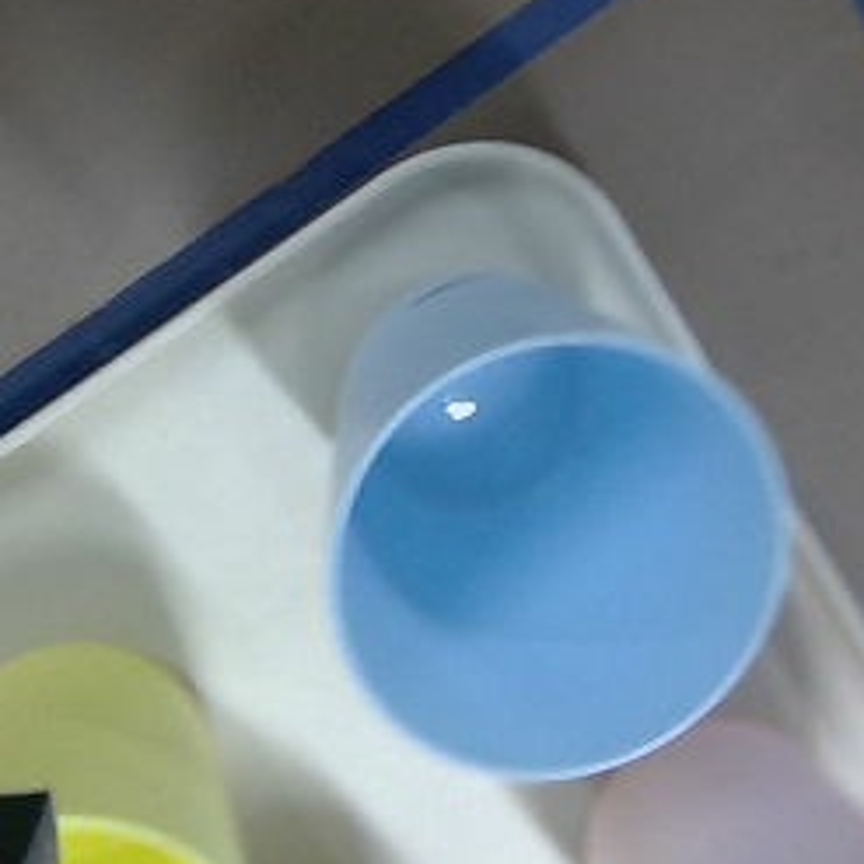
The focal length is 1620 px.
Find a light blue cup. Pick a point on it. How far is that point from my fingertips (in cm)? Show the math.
Where the fingertips would meet: at (471, 843), depth ≈ 16.0 cm
Light blue cup: at (564, 515), depth ≈ 32.0 cm
Ahead = object depth − fingertip depth = 32.0 − 16.0 = 16.0 cm
Right of the fingertips ≈ 3.1 cm
Down from the fingertips ≈ -0.7 cm
Distance = √(ahead² + right² + down²) = √(16.0² + 3.1² + (-0.7)²) = 16.3 cm
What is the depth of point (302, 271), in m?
0.33
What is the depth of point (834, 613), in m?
0.36
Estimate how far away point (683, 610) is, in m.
0.28
